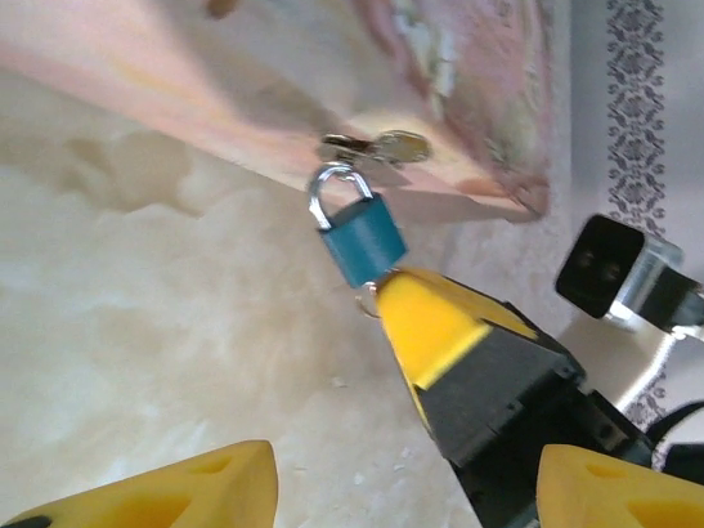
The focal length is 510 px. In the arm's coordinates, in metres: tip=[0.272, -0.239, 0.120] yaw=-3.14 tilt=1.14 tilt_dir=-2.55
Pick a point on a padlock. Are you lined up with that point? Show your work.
Padlock: pixel (363, 240)
Going straight down, the gripper lands at: (86, 413)
Error right in the image ~ 0.055 m
Error up in the image ~ 0.055 m
Image right, in the arm's axes = (cos(yaw), sin(yaw)) = (cos(-3.14), sin(-3.14)) = (-1.000, -0.002)
Image up, in the arm's axes = (-sin(yaw), cos(yaw)) = (0.002, -1.000)
Move = error right * image right + error up * image up = 0.055 * (-1.000, -0.002) + 0.055 * (0.002, -1.000) = (-0.055, -0.055) m
Target = tip + move = (0.272, -0.239) + (-0.055, -0.055) = (0.217, -0.294) m
Length of the move = sqrt((-0.055)**2 + (-0.055)**2) = 0.078 m
Lined up (within 0.02 m)? 0.078 >= 0.02, so no
